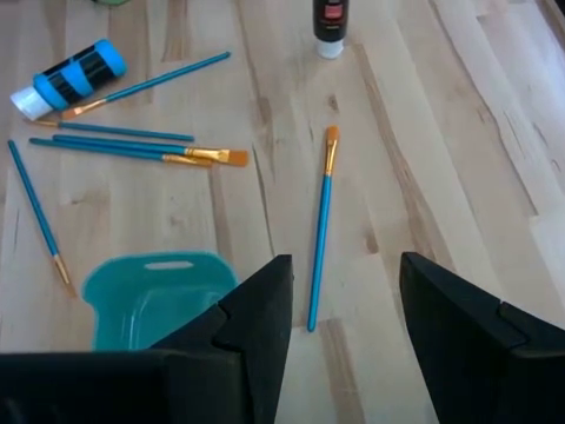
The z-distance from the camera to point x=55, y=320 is 316 mm.
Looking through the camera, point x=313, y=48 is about 397 mm away.
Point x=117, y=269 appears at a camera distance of 271 mm.
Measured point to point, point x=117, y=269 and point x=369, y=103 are 262 mm apart.
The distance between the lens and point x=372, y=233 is 320 mm.
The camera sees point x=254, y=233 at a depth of 328 mm.
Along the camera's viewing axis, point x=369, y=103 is 368 mm out.
